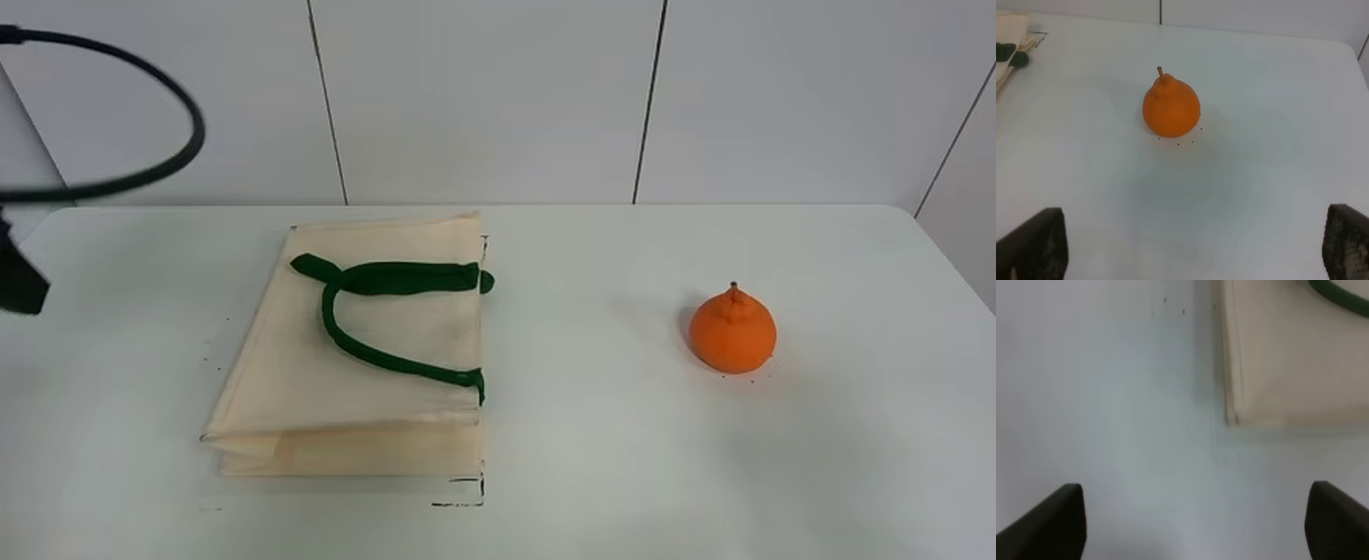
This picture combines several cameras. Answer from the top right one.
Determine whether the orange @ [1171, 107] is within 50 centimetres of the end-effector fingertips. Yes or no?
=> yes
